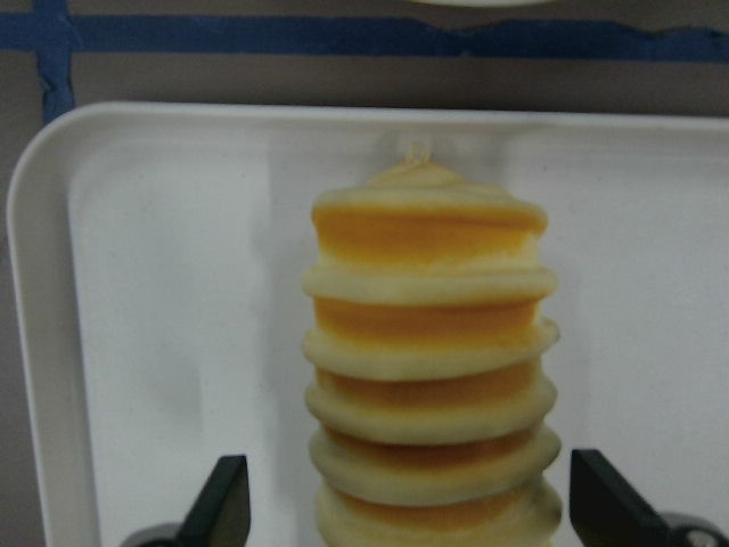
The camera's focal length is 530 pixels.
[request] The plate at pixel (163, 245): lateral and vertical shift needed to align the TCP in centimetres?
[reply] left: 7.3; up: 6.7
